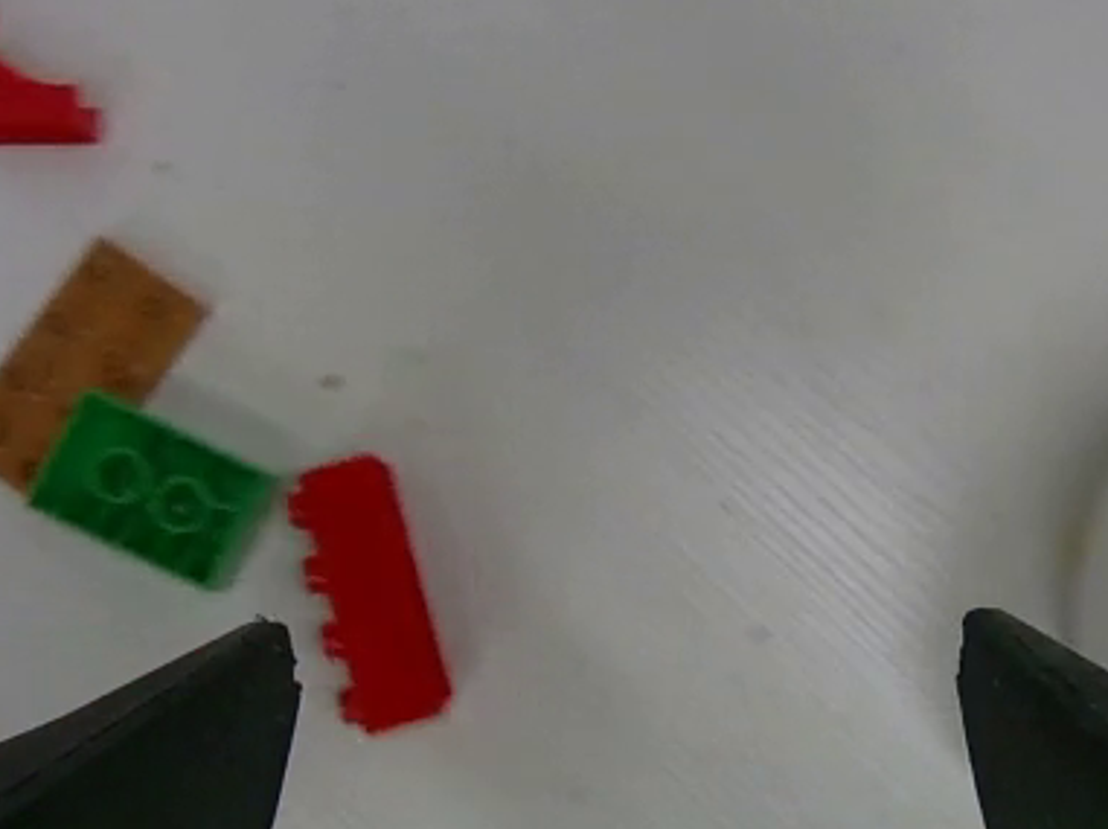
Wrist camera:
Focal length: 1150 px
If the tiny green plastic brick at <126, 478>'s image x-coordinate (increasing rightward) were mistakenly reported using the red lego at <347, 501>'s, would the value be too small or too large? too large
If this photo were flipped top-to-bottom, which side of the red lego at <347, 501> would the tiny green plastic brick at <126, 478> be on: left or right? left
